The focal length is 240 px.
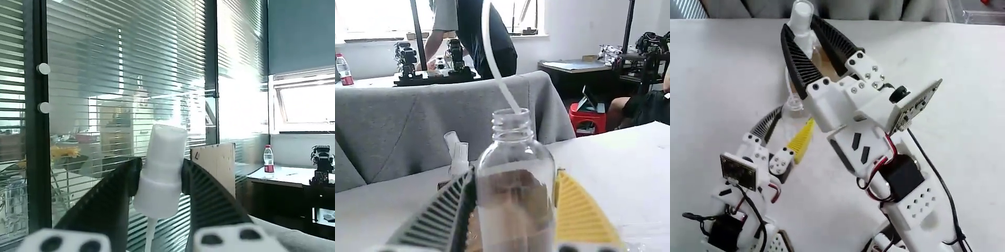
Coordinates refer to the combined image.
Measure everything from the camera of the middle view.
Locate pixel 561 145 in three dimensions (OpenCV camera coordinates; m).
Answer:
(0.148, 0.048, 0.603)

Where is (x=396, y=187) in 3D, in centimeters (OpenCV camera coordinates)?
(-21.5, 12.2, 47.6)

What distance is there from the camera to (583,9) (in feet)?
8.04

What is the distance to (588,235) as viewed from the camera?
0.265ft

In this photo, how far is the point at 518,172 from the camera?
11.0 cm

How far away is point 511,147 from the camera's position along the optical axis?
0.11 meters

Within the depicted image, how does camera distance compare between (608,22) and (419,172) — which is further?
(608,22)

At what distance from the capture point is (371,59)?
184.4 cm

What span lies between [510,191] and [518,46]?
2.40 metres

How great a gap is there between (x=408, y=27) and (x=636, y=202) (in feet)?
7.13

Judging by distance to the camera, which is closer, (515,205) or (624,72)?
(515,205)

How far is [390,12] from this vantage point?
6.358 ft

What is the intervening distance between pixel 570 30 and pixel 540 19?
339 millimetres

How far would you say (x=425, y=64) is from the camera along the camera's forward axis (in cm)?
149.0

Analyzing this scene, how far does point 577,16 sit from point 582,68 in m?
0.87

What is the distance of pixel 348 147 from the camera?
0.47 meters

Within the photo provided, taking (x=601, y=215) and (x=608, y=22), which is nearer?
(x=601, y=215)

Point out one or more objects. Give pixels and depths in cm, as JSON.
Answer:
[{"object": "bottle", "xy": [515, 178], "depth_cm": 11.0}]
